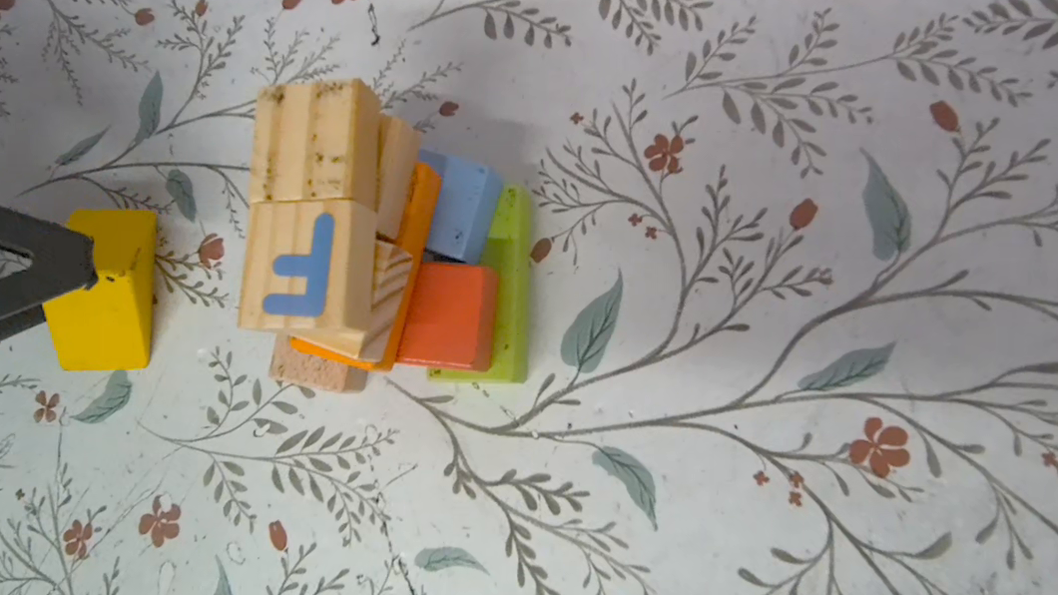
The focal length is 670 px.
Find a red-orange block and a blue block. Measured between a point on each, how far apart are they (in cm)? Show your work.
Red-orange block: at (450, 312), depth ~ 20.0 cm
Blue block: at (463, 206), depth ~ 20.5 cm
Offset across the image ~ 3.0 cm
Depth offset = 20.5 - 20.0 = 0.5 cm
Straight-line distance = sqrt(offset across the image**2 + depth offset**2) = sqrt(3.0**2 + 0.5**2) = 3.0 cm
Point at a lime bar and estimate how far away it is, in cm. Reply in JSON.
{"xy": [508, 278], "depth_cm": 21.6}
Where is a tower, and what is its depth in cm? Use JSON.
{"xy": [315, 228], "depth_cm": 16.5}
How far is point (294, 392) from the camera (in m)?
0.240
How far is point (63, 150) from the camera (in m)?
0.281
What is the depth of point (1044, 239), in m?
0.196
